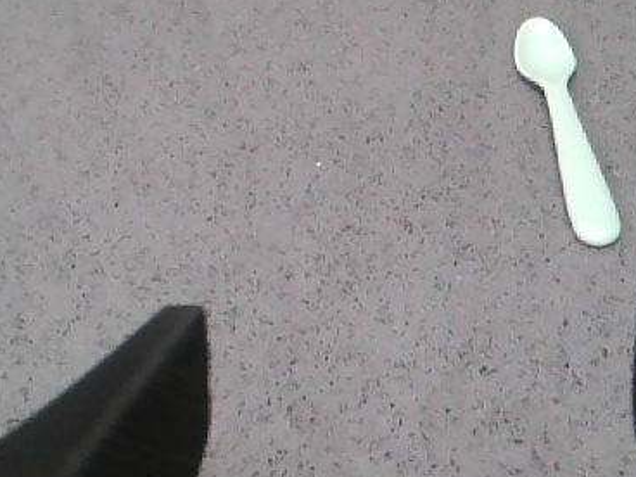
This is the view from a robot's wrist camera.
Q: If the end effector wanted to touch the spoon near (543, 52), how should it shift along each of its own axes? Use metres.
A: Right 0.075 m; down 0.059 m; forward 0.355 m
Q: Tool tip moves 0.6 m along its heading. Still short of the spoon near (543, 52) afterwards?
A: No
